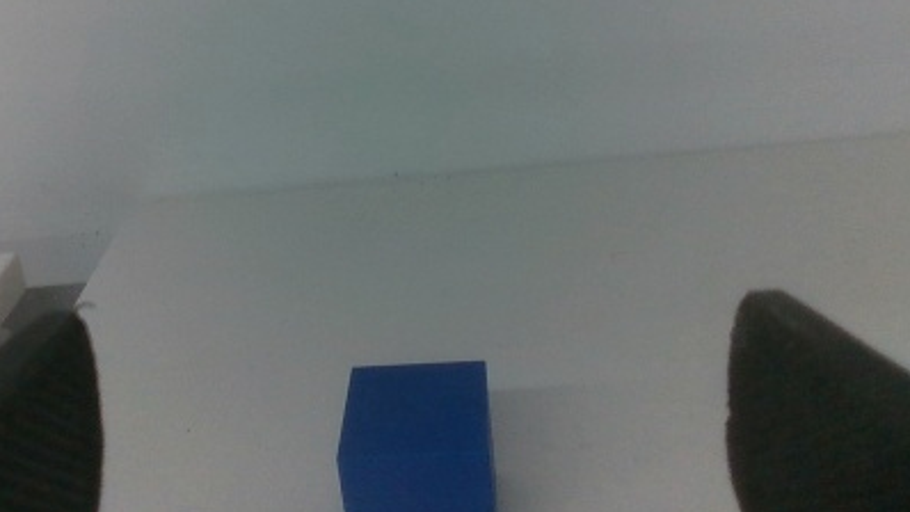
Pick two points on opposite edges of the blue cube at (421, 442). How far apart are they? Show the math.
True span ≈ 4.9 cm
Edge pixels: (341, 442), (490, 442)
Span in pixels = 490 - 341 = 149 px
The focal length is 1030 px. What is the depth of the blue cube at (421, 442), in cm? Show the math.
Depth = focal length * true span / span in pixels = 1030 * 4.9 / 149 = 33.9 cm
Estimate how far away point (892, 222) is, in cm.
53.4
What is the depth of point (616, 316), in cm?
48.5
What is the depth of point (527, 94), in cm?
62.8
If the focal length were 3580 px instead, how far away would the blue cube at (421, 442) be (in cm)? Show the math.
Depth = focal length * true span / span in pixels = 3580 * 4.9 / 149 = 117.7 cm
